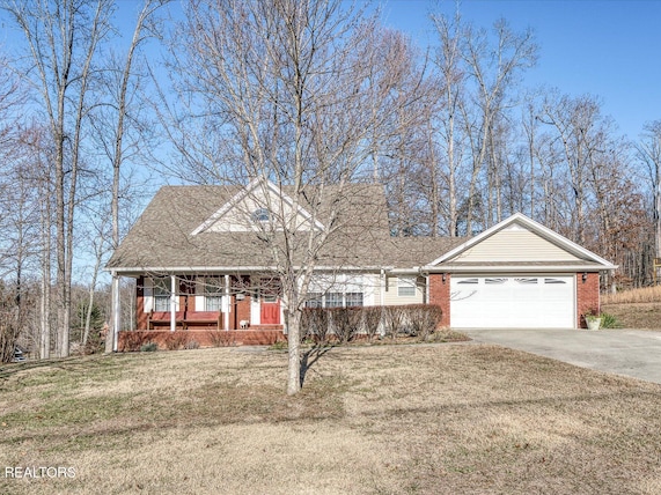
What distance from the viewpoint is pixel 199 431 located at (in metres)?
6.51

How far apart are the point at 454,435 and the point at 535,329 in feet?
42.2

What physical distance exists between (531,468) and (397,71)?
554 centimetres

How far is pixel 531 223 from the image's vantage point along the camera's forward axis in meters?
18.5

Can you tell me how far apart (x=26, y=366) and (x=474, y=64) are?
27957mm

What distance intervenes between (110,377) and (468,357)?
749cm

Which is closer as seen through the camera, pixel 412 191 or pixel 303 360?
pixel 412 191

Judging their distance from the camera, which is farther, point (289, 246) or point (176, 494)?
point (289, 246)

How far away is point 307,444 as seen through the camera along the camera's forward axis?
5.89m

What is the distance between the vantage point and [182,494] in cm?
463

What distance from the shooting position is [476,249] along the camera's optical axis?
18545mm

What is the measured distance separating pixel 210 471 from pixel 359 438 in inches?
71.1

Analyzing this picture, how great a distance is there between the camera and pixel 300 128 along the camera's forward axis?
7762 millimetres

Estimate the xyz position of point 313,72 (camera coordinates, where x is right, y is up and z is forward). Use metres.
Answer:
(-0.25, 2.59, 7.58)

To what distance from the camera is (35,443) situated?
20.6 feet

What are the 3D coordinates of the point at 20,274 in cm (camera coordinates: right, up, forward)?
(-587, -51, 984)

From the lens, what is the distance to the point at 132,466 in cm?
533

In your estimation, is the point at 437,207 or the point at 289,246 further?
the point at 437,207

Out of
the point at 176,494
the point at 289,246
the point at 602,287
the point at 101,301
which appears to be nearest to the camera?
the point at 176,494

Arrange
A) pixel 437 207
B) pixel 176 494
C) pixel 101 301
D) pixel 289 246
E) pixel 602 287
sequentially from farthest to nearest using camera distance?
pixel 101 301, pixel 602 287, pixel 437 207, pixel 289 246, pixel 176 494

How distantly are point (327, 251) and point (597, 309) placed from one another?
1193 centimetres

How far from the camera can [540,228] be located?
18386mm

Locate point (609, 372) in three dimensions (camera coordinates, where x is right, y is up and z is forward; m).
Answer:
(5.19, -2.34, 9.43)
